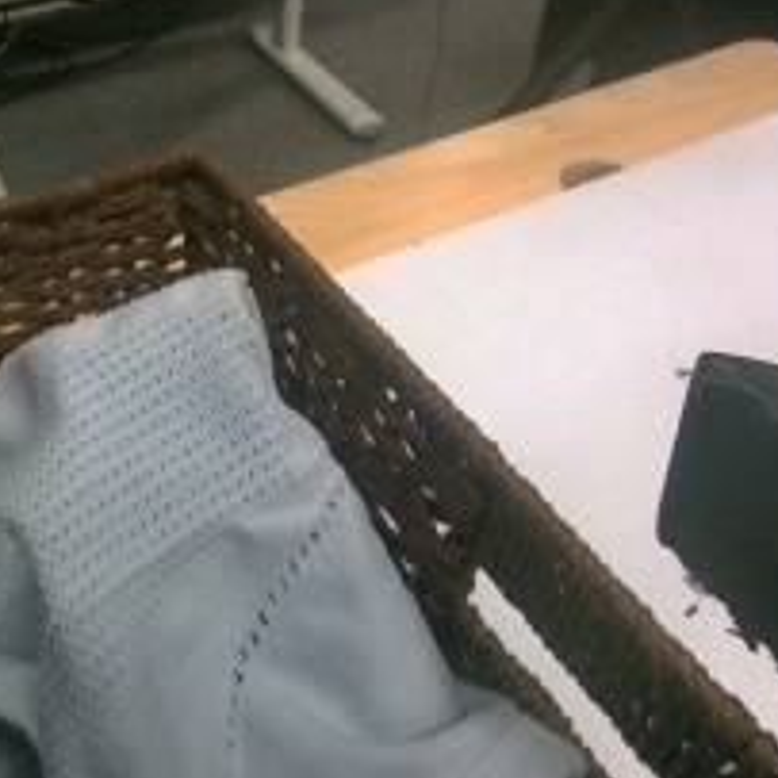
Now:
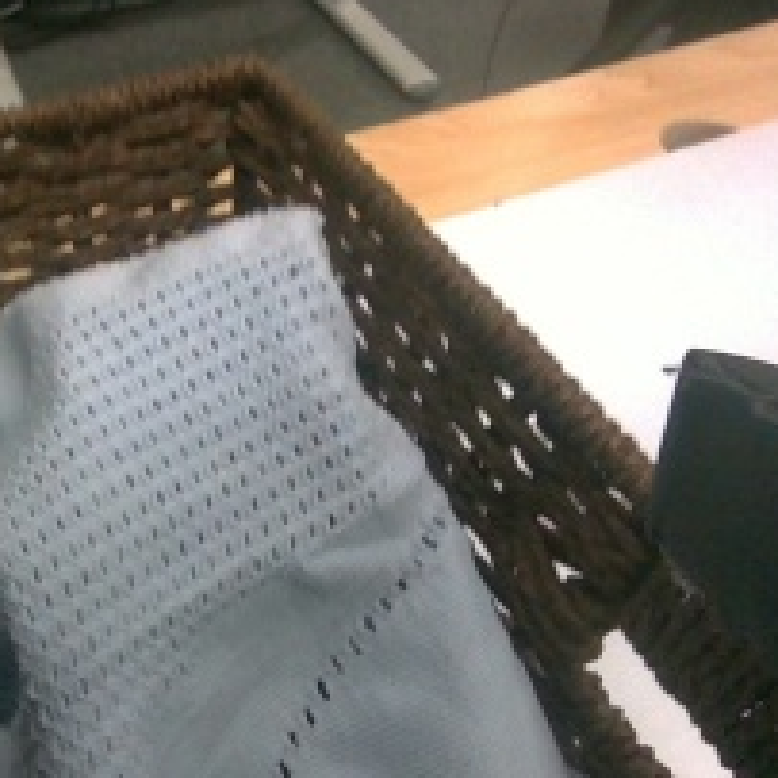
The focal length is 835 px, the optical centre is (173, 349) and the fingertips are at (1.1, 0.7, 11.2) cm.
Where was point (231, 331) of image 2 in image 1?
[182, 361]
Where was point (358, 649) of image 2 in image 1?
[286, 585]
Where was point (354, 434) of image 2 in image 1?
[272, 430]
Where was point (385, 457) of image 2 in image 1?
[296, 445]
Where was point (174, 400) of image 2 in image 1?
[143, 413]
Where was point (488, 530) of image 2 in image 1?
[391, 504]
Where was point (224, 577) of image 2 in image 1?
[185, 535]
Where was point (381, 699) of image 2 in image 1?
[305, 621]
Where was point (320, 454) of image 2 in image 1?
[249, 445]
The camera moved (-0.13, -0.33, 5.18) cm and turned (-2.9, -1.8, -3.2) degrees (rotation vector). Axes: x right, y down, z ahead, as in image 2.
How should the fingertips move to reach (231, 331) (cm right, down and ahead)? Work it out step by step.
Same point in image 1: (182, 361)
Lens distortion: small
Corrected for the turn = (182, 361) rotated by (2.9, 1.8, 3.2) degrees = (209, 320)
Disparity in x = 209 - 231 = -22 px
Pixels from centre = 209 - 173 = 36 px
Depth = (focal length · move right - pixels from centre · move ahead) / disparity = (835 · (-0.13) - 36 · 5.18) / (-22) = (-108.55 - 186.48) / (-22) = -295.03 / (-22) = 13.4 cm
Right of the camera = (x - centre x) · depth / focal length = (231 - 173) · 13.4 / 835 = 0.9 cm
Down from the camera = (y - centre y) · depth / focal length = (331 - 349) · 13.4 / 835 = -0.3 cm
Offset = (right, down, depth) - fingertips = (0.9, -0.3, 13.4) - (1.1, 0.7, 11.2) = (-0.2, -1.0, 2.2) cm
Between the fingers? no
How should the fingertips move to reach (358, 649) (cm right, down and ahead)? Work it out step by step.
Same point in image 1: (286, 585)
Lens distortion: small
Corrected for the turn = (286, 585) rotated by (2.9, 1.8, 3.2) degrees = (299, 548)
Disparity in y = 548 - 649 = -101 px
Pixels from centre = 548 - 349 = 199 px
Depth = (focal length · move down - pixels from centre · move ahead) / disparity = (835 · (-0.33) - 199 · 5.18) / (-101) = (-275.55 - 1030.82) / (-101) = -1306.37 / (-101) = 12.9 cm
Right of the camera = (x - centre x) · depth / focal length = (358 - 173) · 12.9 / 835 = 2.9 cm
Down from the camera = (y - centre y) · depth / focal length = (649 - 349) · 12.9 / 835 = 4.6 cm
Offset = (right, down, depth) - fingertips = (2.9, 4.6, 12.9) - (1.1, 0.7, 11.2) = (1.8, 3.9, 1.7) cm
Between the fingers? no
